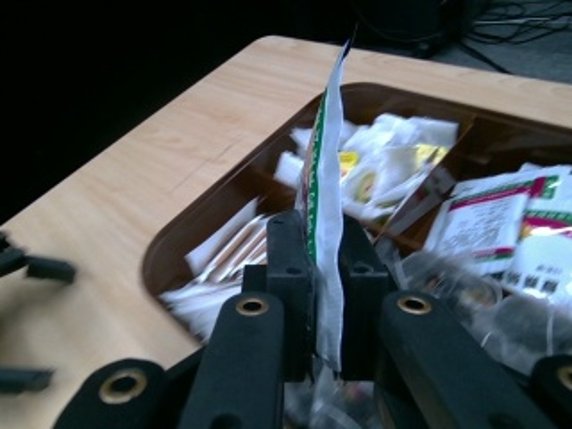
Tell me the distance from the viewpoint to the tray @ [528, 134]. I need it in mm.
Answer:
approx. 276 millimeters
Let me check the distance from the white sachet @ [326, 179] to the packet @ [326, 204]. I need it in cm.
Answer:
approx. 0.6 centimeters
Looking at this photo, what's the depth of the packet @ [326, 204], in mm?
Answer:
approx. 85 millimeters
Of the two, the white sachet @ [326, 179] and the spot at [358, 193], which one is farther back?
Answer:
the spot at [358, 193]
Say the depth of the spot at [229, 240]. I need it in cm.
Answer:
approx. 29.0 centimeters
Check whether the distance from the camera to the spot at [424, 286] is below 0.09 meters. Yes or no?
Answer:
no
